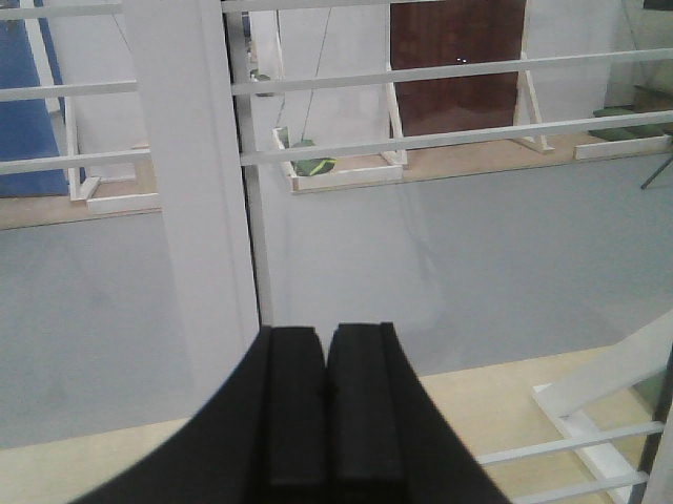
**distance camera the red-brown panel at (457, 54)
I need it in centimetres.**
It's about 48.3 centimetres away.

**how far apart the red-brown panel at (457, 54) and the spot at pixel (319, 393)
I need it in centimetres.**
My estimate is 45.3 centimetres.

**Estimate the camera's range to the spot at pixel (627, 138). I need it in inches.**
I'd say 21.8 inches.

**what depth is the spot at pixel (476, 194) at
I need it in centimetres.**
It's about 54.9 centimetres away.

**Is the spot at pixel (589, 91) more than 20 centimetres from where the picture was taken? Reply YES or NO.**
YES

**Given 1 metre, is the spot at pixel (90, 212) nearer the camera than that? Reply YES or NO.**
YES

